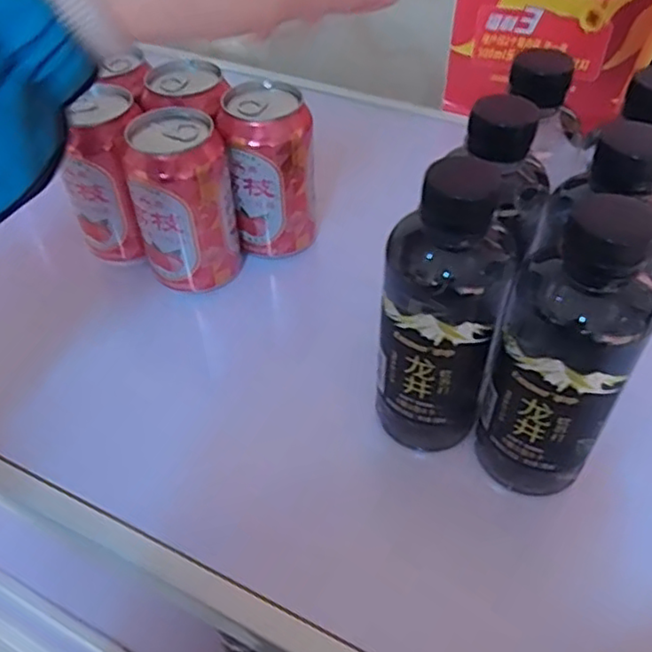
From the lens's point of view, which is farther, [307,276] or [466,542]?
[466,542]

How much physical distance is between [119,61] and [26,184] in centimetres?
26.5

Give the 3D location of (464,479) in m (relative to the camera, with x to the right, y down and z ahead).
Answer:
(0.127, 0.141, 0.593)

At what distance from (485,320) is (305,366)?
0.285 metres

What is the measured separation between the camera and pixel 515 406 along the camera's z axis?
11.93 inches

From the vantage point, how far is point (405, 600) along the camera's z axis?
0.595 metres

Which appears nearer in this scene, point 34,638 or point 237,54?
point 237,54

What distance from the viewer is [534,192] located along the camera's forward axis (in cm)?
32.3

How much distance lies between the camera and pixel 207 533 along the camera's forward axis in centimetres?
60.5

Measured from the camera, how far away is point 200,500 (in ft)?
1.955

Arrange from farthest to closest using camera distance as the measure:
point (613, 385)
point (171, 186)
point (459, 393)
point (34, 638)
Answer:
point (34, 638), point (171, 186), point (459, 393), point (613, 385)

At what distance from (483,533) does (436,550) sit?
4.6 centimetres

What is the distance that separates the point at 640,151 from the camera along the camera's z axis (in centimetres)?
28.1

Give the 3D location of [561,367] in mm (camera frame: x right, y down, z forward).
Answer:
(98, 17, 269)

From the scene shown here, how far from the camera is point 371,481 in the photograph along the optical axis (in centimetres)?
60.9

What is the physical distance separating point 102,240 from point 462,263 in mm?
286

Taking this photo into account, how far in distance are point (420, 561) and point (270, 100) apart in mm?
421

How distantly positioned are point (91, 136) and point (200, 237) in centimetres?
9.6

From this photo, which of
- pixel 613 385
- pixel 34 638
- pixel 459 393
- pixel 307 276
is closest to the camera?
pixel 613 385

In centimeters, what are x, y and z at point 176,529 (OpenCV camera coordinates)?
(-13.7, 18.6, 59.1)

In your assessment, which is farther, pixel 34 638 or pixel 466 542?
pixel 34 638

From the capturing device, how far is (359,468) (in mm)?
607

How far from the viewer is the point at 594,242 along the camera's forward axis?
252 mm
